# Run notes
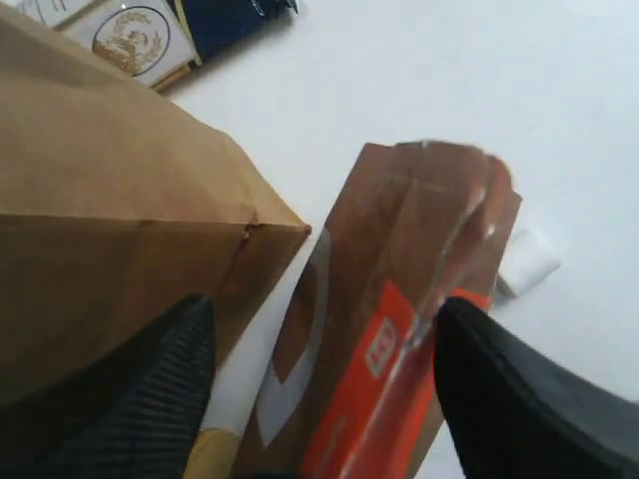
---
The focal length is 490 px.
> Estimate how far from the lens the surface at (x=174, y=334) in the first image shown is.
9.4 cm
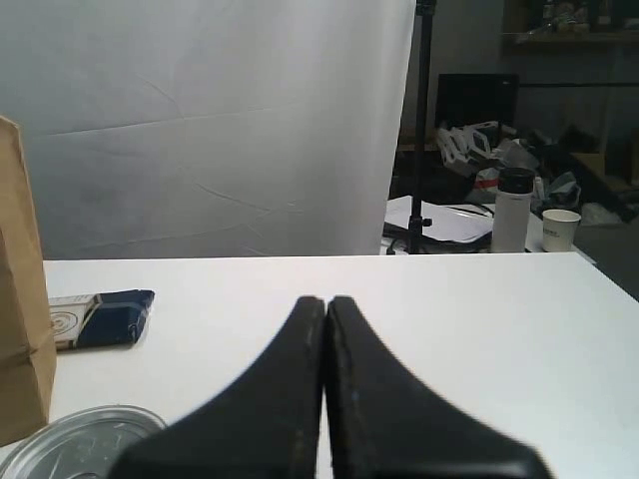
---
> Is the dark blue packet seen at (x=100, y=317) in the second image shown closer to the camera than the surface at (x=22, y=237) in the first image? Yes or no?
no
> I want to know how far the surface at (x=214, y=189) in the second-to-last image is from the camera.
17.8 cm
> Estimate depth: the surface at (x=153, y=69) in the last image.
99.1 cm
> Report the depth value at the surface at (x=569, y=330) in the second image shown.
54.8 cm
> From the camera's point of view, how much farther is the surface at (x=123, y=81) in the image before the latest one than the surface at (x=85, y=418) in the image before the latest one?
9.2 cm
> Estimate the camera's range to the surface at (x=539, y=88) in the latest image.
402.2 cm
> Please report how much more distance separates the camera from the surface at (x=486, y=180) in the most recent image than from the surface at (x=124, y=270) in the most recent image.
302.7 cm
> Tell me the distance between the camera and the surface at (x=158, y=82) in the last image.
100.1 cm
